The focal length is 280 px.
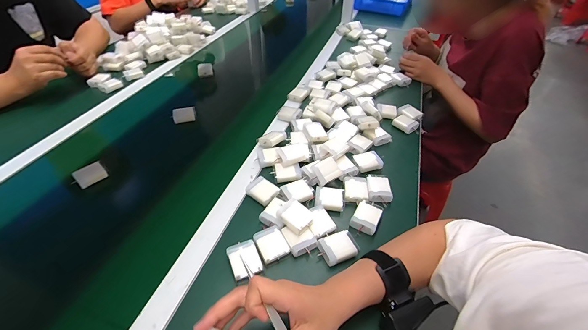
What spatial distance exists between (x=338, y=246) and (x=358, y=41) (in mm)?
844

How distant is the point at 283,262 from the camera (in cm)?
41.8

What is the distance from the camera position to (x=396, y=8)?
127.9 cm

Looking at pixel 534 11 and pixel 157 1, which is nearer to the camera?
pixel 534 11

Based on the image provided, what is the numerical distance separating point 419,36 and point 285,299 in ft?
2.795

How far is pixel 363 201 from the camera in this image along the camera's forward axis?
0.483m

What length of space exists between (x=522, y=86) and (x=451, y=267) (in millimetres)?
597

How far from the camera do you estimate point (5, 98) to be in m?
0.653

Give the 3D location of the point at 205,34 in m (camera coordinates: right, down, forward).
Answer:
(-0.334, -0.494, 1.058)

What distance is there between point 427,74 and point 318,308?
29.48 inches

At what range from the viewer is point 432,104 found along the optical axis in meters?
0.933

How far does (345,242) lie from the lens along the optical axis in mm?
426

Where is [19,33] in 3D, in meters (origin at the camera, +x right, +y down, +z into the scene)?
(-0.782, -0.376, 0.800)

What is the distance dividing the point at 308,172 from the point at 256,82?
1.209 m

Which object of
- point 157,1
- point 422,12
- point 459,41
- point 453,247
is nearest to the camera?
point 453,247

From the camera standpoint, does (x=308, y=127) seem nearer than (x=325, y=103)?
Yes

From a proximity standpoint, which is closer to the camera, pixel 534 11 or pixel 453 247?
pixel 453 247

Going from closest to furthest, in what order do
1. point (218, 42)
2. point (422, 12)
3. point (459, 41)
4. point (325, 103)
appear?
point (325, 103)
point (459, 41)
point (422, 12)
point (218, 42)

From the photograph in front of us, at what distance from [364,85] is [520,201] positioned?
58.84 inches

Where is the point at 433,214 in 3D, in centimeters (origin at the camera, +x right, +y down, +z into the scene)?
(59.9, 21.2, 120.4)

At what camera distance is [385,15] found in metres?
1.332

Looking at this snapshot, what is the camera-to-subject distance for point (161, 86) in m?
1.057

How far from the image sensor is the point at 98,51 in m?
1.008
